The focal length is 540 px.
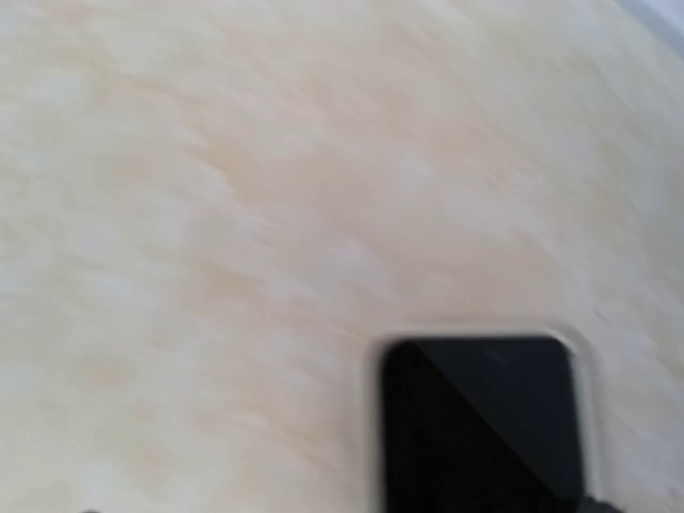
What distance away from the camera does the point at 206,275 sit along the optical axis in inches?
7.42

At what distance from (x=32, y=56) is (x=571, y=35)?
0.25m

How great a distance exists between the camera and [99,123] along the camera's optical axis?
8.13 inches

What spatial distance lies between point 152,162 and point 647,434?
21.2 centimetres

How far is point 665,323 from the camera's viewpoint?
0.19 m

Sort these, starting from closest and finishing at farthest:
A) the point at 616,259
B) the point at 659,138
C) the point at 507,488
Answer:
the point at 507,488 → the point at 616,259 → the point at 659,138

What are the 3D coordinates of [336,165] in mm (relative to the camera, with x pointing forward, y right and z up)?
(206, 0, 35)

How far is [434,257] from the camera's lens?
19.7cm

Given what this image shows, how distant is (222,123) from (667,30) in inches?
9.24

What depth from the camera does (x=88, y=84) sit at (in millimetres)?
212

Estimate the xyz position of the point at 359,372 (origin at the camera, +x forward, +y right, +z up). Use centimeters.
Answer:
(18.1, 0.8, -3.9)

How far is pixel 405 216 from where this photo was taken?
20.1 cm

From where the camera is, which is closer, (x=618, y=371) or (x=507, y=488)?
(x=507, y=488)

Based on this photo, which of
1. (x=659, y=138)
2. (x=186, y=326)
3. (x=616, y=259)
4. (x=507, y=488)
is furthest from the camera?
(x=659, y=138)

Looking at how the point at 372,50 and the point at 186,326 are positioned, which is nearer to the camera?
the point at 186,326

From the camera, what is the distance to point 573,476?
161 mm

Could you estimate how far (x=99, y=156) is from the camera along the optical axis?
0.20 meters

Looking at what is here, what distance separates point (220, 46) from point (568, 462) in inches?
8.24

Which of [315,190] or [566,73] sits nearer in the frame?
[315,190]

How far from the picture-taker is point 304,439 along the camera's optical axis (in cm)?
17.2

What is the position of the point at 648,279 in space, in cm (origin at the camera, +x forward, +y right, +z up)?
(20.0, 12.5, -0.9)

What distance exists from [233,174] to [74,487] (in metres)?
0.12

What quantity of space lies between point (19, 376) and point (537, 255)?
0.19 metres
